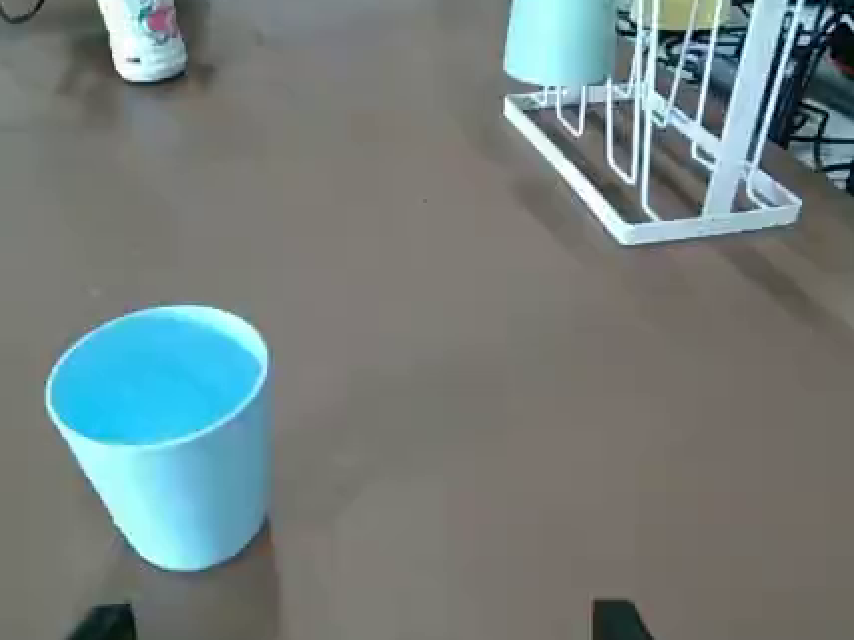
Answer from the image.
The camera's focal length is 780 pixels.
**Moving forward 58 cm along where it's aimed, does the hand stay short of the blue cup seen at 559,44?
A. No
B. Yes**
A.

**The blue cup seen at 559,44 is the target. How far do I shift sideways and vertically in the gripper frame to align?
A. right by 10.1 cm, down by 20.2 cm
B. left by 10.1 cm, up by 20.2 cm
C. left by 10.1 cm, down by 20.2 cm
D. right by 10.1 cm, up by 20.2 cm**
D.

